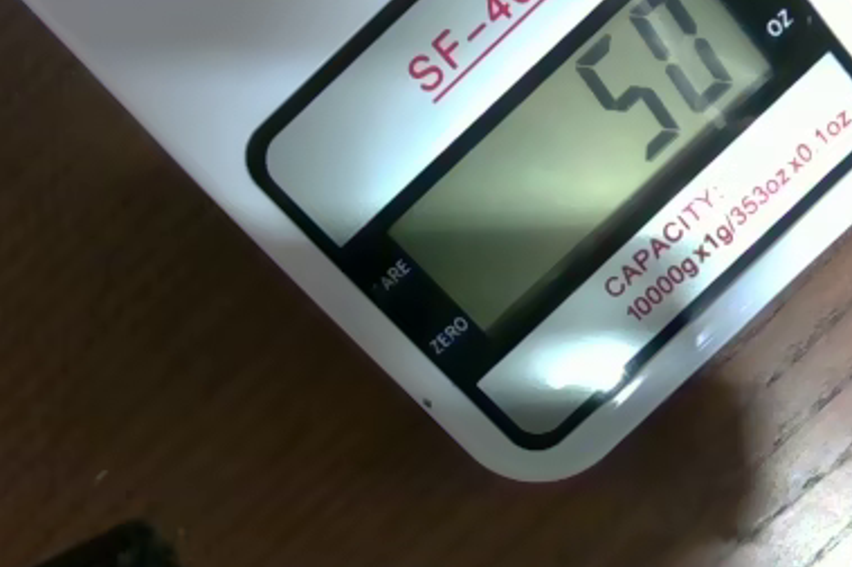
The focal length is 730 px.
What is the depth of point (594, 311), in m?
0.10
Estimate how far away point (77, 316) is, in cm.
11.3
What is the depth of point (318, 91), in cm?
9.0
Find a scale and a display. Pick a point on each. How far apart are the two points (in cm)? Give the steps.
Scale: at (545, 122), depth ≈ 9.4 cm
Display: at (529, 196), depth ≈ 9.5 cm
Difference across the image ≈ 1.0 cm
Depth difference = 9.5 − 9.4 = 0.1 cm
Total distance = √(difference across the image² + depth difference²) = √(1.0² + 0.1²) = 1.0 cm
